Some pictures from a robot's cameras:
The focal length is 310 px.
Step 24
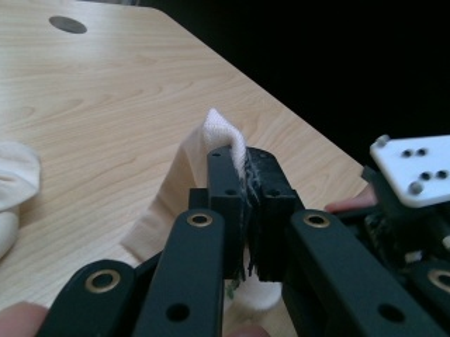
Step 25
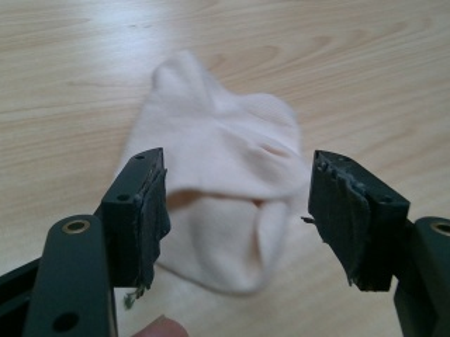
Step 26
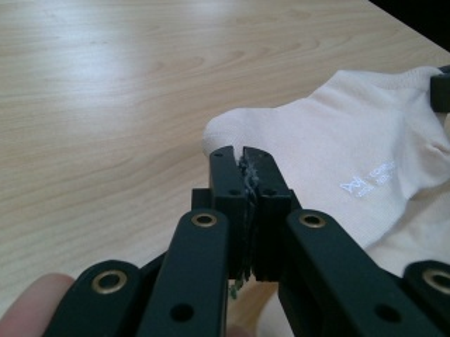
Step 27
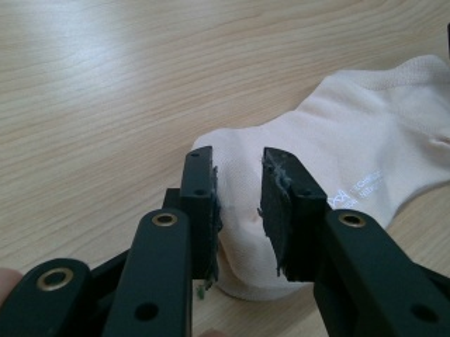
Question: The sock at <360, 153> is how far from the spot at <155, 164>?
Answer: 10.6 centimeters

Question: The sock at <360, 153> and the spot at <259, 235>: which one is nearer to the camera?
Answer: The spot at <259, 235>

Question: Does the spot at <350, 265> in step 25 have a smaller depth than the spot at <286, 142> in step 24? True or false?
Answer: True

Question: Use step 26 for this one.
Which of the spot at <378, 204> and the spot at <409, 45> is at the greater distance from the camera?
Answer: The spot at <409, 45>

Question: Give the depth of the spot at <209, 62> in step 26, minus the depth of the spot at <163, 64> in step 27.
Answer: 9.1 centimeters

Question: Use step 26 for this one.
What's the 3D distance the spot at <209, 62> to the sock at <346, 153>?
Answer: 18.6 centimeters

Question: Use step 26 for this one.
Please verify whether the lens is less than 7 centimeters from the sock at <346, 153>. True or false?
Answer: False

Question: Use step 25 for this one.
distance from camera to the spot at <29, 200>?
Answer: 13.0 centimeters

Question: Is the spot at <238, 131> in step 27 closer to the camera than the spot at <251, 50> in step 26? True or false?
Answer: True

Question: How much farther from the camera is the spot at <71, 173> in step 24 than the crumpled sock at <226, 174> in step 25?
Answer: 10.7 centimeters

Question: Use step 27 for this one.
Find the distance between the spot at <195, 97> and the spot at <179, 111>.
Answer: 1.6 centimeters

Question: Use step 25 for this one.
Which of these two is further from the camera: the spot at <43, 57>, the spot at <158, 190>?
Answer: The spot at <43, 57>

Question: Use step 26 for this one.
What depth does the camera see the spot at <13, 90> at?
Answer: 21.0 centimeters

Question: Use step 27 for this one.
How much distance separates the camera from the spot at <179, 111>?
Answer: 17.8 centimeters

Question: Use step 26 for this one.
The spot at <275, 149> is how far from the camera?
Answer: 14.3 centimeters

